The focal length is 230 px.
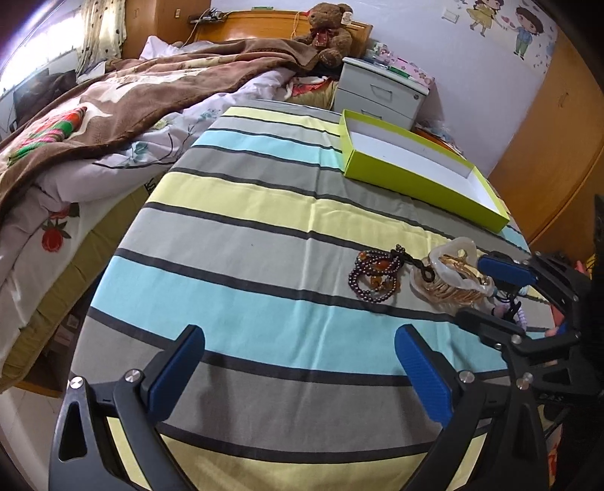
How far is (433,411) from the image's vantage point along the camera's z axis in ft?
0.209

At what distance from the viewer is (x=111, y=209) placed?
13.49 inches

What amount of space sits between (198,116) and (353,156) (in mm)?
396

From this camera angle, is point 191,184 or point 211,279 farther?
point 191,184

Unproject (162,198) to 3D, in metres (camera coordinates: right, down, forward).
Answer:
(-0.122, -0.054, 0.176)

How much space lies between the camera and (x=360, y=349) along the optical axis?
0.138 m

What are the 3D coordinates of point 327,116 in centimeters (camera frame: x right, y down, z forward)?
(5.0, -24.9, 34.5)

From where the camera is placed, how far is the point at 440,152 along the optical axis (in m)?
0.323

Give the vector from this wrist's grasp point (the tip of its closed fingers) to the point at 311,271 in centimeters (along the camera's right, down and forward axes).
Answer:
(0.9, -2.6, 3.3)

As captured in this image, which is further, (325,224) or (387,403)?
(325,224)

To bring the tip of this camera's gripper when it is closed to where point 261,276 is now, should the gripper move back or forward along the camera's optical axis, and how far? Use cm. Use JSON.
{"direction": "forward", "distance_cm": 2.4}

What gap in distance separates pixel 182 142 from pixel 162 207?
0.317 metres

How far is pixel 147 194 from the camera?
423 millimetres

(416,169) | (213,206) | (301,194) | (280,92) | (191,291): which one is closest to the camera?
(191,291)

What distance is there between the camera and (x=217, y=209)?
18.0 cm

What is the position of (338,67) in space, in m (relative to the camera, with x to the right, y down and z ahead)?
(0.186, -0.911, 0.805)

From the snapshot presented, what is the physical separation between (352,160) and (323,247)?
0.356ft

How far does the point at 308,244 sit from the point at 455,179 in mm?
333

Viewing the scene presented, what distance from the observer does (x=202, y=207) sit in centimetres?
17.9

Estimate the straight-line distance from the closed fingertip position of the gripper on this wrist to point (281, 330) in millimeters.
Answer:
15

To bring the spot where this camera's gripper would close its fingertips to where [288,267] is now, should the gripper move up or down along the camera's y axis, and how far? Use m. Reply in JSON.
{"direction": "up", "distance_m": 0.029}

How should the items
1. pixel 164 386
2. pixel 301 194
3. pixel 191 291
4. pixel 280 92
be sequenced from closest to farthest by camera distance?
pixel 164 386
pixel 191 291
pixel 301 194
pixel 280 92

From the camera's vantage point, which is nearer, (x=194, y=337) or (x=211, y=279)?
(x=194, y=337)

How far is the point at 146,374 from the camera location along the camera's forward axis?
6.6cm

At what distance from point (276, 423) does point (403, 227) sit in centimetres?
20.1

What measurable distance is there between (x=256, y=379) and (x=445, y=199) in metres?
0.275

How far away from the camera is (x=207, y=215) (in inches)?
6.89
